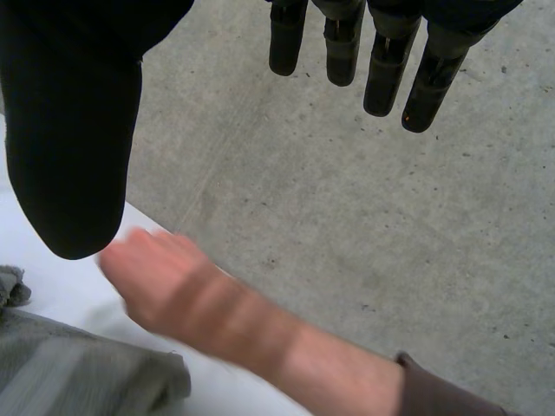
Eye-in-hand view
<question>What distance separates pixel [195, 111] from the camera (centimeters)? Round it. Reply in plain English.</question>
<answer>Along the camera's viewing axis, pixel [195, 111] is 71 cm out.</answer>
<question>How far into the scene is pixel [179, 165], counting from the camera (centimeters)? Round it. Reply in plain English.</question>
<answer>From where the picture was taken, pixel [179, 165] is about 73 cm away.</answer>
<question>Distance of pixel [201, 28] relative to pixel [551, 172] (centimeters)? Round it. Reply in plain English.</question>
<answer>The distance from pixel [551, 172] to pixel [201, 28] is 70 cm.</answer>
